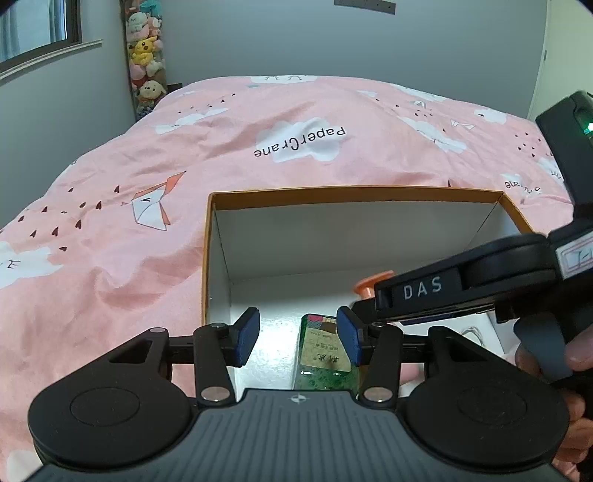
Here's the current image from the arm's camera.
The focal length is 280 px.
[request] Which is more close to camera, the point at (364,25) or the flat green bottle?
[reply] The flat green bottle, it seems.
